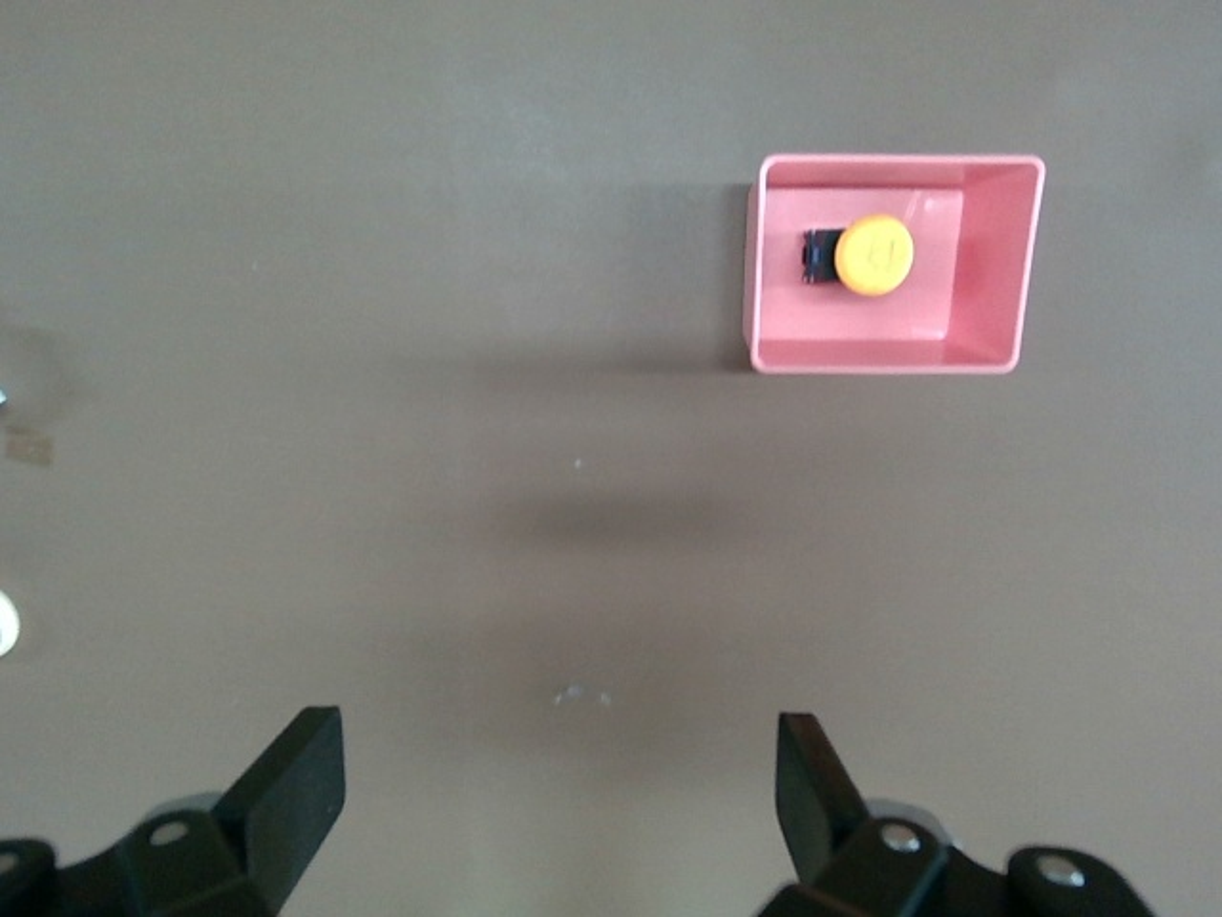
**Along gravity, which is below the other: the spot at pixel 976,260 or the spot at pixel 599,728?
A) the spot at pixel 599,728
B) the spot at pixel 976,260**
A

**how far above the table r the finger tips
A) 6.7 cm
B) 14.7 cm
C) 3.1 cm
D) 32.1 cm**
D

